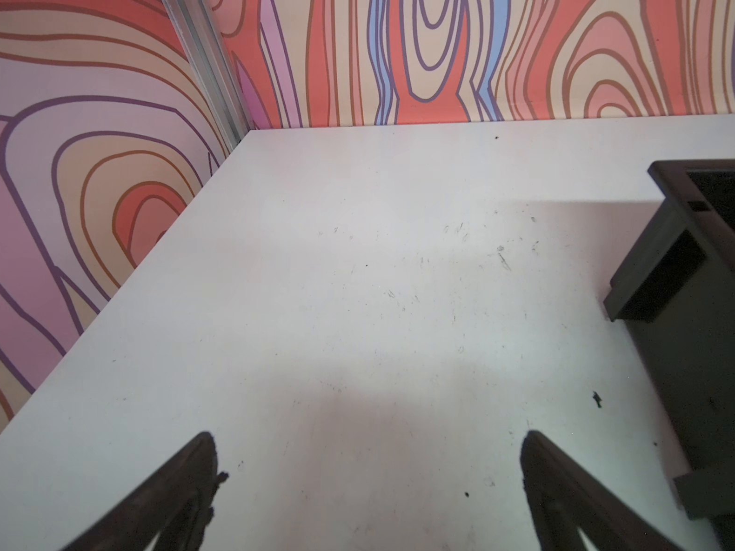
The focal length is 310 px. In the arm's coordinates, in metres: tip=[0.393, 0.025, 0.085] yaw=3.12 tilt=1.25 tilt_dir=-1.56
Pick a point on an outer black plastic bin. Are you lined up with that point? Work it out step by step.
Outer black plastic bin: pixel (711, 282)
Going straight down, the gripper lands at: (381, 508)
Gap right in the picture ≈ 0.144 m
Gap up in the picture ≈ 0.058 m
Picture right, in the arm's axes = (cos(yaw), sin(yaw)) = (cos(3.12), sin(3.12)) = (-1.000, 0.022)
Picture up, in the arm's axes = (-sin(yaw), cos(yaw)) = (-0.022, -1.000)
Move = gap right × picture right + gap up × picture up = 0.144 × (-1.000, 0.022) + 0.058 × (-0.022, -1.000) = (-0.145, -0.055) m
Target = tip + move = (0.393, 0.025) + (-0.145, -0.055) = (0.248, -0.030) m
Length of the move = √((-0.145)² + (-0.055)²) = 0.155 m
Lined up (within 0.02 m)? 0.155 ≥ 0.02, so no
